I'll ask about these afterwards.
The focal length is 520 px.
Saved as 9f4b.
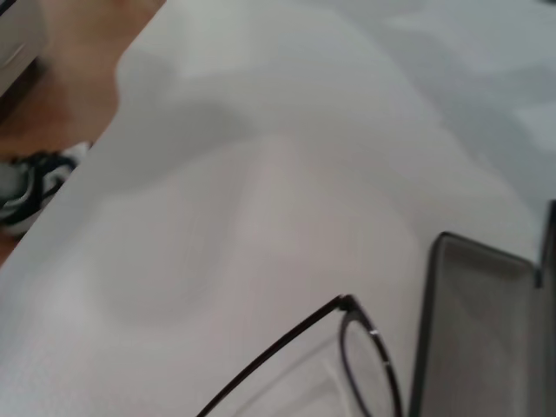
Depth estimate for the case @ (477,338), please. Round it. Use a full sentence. The camera sees the case @ (477,338) at a depth of 33 centimeters.
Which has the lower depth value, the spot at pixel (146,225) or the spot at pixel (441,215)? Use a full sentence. When the spot at pixel (146,225) and the spot at pixel (441,215) are compared by distance to the camera, the closer is the spot at pixel (146,225).
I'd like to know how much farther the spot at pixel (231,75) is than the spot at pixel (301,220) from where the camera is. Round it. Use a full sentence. The camera's distance to the spot at pixel (231,75) is greater than its distance to the spot at pixel (301,220) by 6 centimeters.
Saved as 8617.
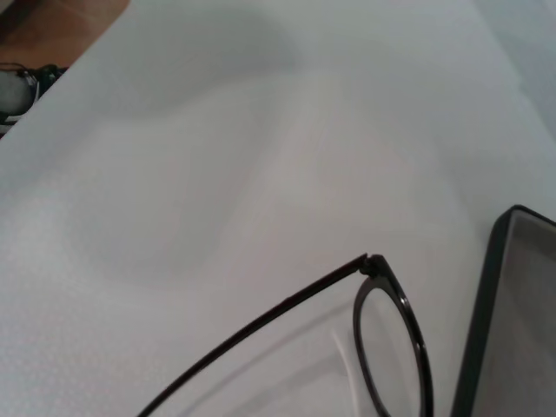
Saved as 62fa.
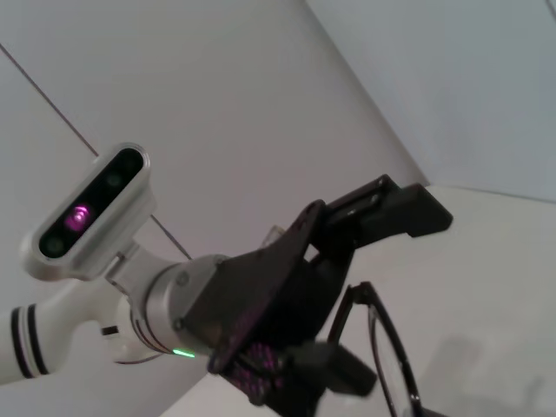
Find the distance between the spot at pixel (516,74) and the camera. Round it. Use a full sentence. The z-distance from the camera to the spot at pixel (516,74) is 52 centimeters.
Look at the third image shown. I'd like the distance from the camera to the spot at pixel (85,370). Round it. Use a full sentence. The spot at pixel (85,370) is at a depth of 77 centimeters.
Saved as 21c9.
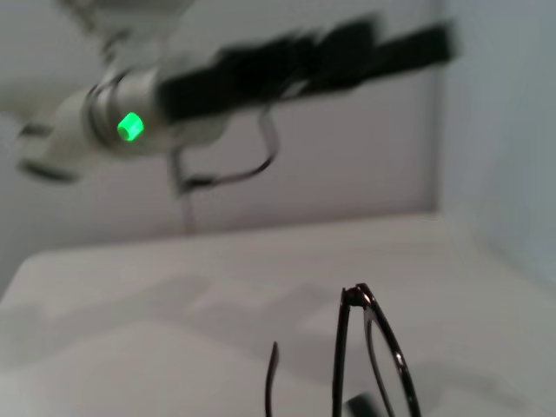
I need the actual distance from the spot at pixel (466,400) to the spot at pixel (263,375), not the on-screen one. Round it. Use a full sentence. The straight-line distance between the spot at pixel (466,400) and the spot at pixel (263,375) is 16 centimeters.
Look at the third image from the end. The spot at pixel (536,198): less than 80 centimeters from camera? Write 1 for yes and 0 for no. 1
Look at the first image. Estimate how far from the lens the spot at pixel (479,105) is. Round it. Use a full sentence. The scene depth at the spot at pixel (479,105) is 45 centimeters.
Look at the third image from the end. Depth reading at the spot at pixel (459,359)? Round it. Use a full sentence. From the lens, the spot at pixel (459,359) is about 26 centimeters away.
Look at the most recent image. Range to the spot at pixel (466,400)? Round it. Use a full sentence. The range from the camera to the spot at pixel (466,400) is 42 centimeters.
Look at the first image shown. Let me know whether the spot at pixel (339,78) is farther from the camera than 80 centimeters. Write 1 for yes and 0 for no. 0
